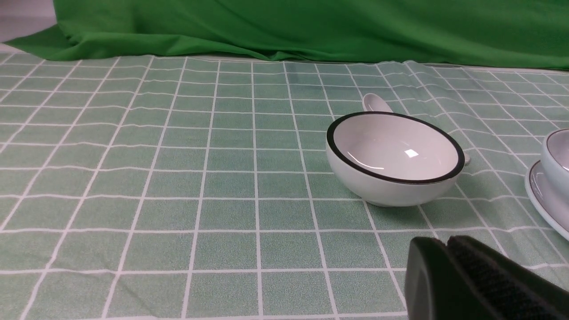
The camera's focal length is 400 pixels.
range to point [107, 87]: 507 millimetres
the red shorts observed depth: no red shorts in this image
the black-rimmed bowl distance to camera: 378 millimetres
